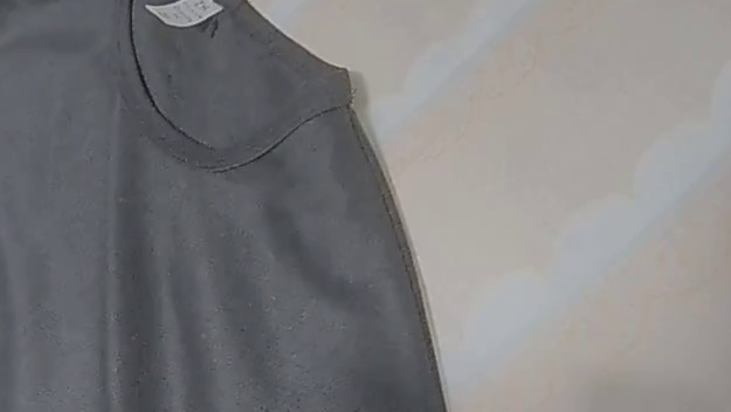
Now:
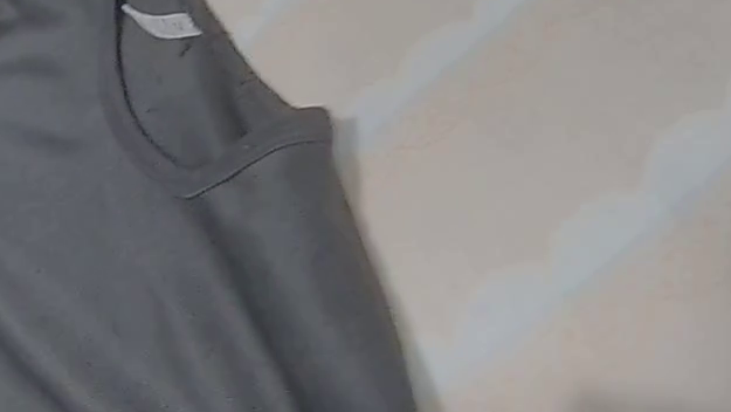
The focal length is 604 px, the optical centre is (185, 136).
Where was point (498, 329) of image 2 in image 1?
[592, 261]
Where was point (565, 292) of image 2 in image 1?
[651, 220]
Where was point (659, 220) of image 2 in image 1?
[729, 148]
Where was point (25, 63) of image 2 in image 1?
[52, 47]
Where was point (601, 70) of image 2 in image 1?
[659, 15]
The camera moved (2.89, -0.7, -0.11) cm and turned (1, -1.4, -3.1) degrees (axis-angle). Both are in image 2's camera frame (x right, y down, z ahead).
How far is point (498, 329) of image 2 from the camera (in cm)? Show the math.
Match in image 1: (592, 261)
Lens distortion: too large to triangulate
Estimated depth ≈ 13.2 cm
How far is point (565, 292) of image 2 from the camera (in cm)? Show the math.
Match in image 1: (651, 220)
Lens distortion: too large to triangulate
Estimated depth ≈ 12.5 cm
